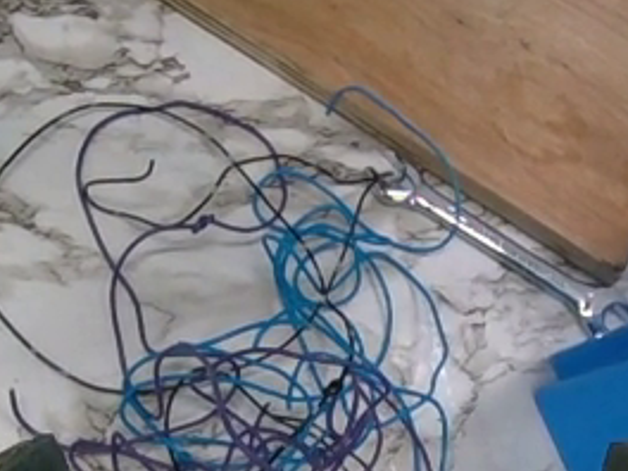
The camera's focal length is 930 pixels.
Pixel (x=272, y=267) is how far from the camera? Tell me briefly. Answer: The camera depth at pixel (x=272, y=267) is 38 centimetres.
Pixel (x=89, y=260) is how far from the camera? Tell me briefly. Answer: The camera depth at pixel (x=89, y=260) is 36 centimetres.
Pixel (x=160, y=170) is how far from the camera? Tell me briefly. Answer: The camera depth at pixel (x=160, y=170) is 38 centimetres.
Pixel (x=153, y=179) is how far from the camera? Tell me briefly. Answer: The camera depth at pixel (x=153, y=179) is 38 centimetres.
Pixel (x=488, y=291) is how far from the camera? Tell me briefly. Answer: The camera depth at pixel (x=488, y=291) is 42 centimetres.
